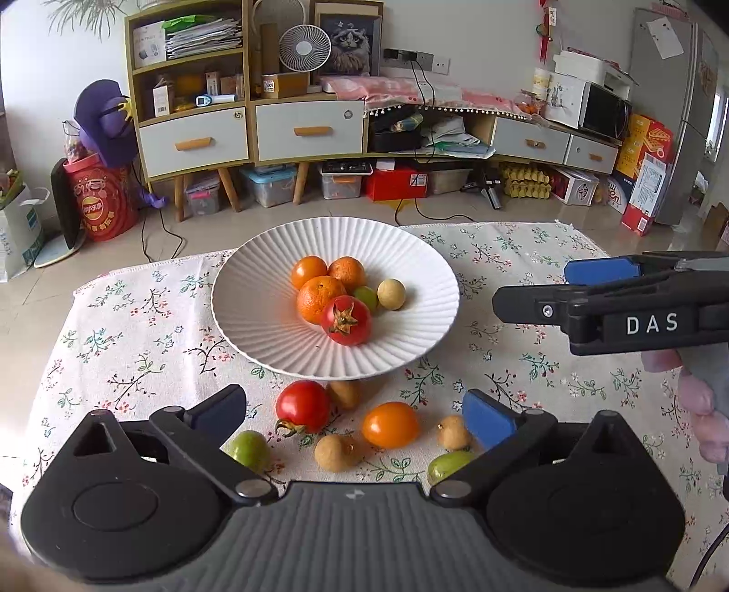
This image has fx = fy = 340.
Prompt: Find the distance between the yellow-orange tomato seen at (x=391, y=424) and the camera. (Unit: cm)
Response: 20.9

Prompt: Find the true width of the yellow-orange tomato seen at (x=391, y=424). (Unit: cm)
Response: 3.7

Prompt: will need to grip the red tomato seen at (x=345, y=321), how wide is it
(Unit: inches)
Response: 1.5

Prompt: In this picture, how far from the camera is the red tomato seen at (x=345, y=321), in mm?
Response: 239

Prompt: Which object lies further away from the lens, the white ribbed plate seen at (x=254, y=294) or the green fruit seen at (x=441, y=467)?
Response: white ribbed plate

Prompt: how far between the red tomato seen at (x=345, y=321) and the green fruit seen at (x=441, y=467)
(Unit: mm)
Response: 118

